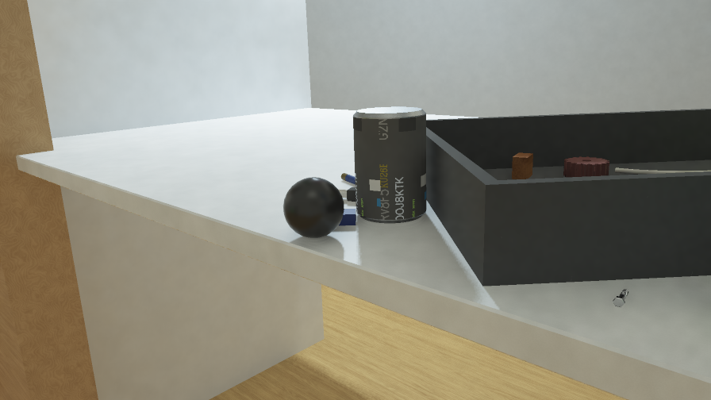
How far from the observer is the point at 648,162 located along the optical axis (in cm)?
77.2

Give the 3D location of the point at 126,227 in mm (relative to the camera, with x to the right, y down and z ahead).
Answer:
(-624, 75, 1470)

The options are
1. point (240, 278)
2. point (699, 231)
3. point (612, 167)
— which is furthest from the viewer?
point (240, 278)

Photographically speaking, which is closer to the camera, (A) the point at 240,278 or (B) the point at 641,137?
(B) the point at 641,137

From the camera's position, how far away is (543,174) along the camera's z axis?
0.72 metres

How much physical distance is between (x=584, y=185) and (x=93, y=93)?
1.30 m

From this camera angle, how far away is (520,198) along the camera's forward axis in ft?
1.22

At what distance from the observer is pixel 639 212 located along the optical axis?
37.9 centimetres

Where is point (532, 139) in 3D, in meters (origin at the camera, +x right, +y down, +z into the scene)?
(0.248, -0.085, 0.757)

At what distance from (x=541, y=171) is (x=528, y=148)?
3.9 centimetres

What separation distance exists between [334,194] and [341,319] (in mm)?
1848

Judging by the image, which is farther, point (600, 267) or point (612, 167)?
point (612, 167)

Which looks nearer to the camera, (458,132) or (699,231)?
(699,231)

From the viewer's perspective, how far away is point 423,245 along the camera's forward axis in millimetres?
476

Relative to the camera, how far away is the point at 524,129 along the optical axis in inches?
29.67

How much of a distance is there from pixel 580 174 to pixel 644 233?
31.7cm

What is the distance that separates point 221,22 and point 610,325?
149.5 centimetres

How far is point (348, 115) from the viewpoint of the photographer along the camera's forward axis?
158.2 centimetres

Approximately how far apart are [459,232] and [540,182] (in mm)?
102

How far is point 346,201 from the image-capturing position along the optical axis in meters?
0.63

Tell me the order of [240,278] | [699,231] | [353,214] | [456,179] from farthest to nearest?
[240,278], [353,214], [456,179], [699,231]

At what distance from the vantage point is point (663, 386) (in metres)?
0.29

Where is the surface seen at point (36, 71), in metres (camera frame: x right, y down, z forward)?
(-0.630, -0.254, 1.064)
